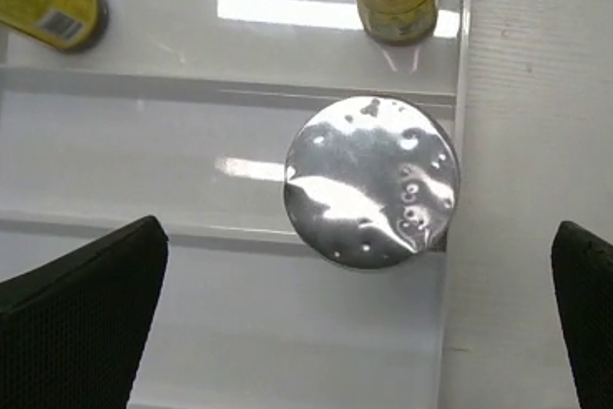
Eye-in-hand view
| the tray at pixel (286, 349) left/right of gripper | Left. |
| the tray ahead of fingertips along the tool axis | 6.5cm. |
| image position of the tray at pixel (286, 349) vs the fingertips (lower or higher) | Lower. |
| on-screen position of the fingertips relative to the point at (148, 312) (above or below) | Above. |
